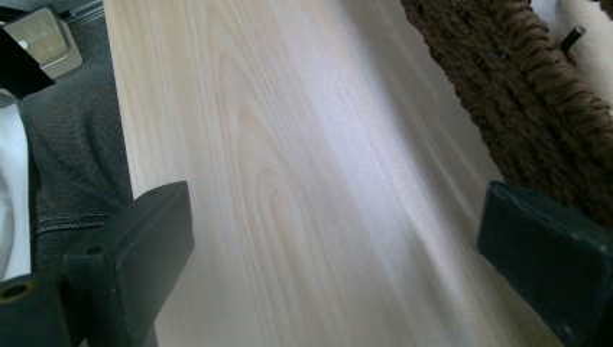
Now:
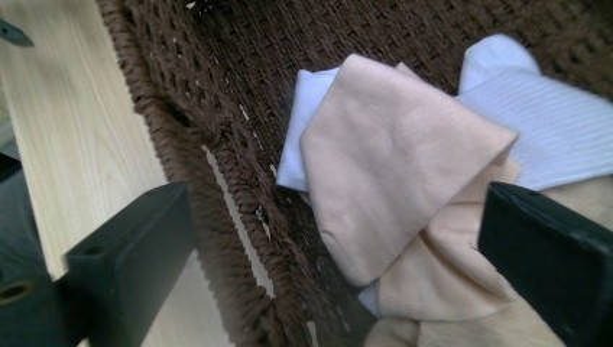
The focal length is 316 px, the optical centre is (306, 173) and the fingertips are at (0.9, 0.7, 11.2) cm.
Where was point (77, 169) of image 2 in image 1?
[180, 44]
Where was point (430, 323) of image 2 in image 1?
out of view
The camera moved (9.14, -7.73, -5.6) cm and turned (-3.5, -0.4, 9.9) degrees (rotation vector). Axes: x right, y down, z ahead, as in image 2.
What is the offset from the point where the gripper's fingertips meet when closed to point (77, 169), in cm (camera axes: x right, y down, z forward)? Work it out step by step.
Same point in image 1: (180, 44)
Lens distortion: small
With the camera's turn undone = (180, 44) rotated by (3.5, 0.4, -9.9) degrees = (157, 46)
Parallax in y = 46 - 169 = -123 px
Pixels from centre = 46 - 173 = -127 px
Depth = (focal length * move down - pixels from centre * move ahead) / parallax = (316 * (-7.73) - (-127) * (-5.6)) / (-123) = (-2442.68 - 711.2) / (-123) = -3153.88 / (-123) = 25.6 cm
Right of the camera ≈ -18.8 cm
Down from the camera ≈ -0.3 cm
From the fingertips = (right, down, depth) - fingertips = (-18.8, -0.3, 25.6) - (0.9, 0.7, 11.2) = (-19.7, -1.0, 14.4) cm
Would the fingertips close on that exact spot? no
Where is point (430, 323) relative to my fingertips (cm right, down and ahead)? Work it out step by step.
Same point in image 1: out of view, so can't triangulate
Estimated depth ≈ 15.1 cm
Right of the camera ≈ 6.0 cm
Down from the camera ≈ 7.3 cm
From the fingertips = (right, down, depth) - fingertips = (6.0, 7.3, 15.1) - (0.9, 0.7, 11.2) = (5.1, 6.6, 3.9) cm
Would the fingertips close on that exact spot? no
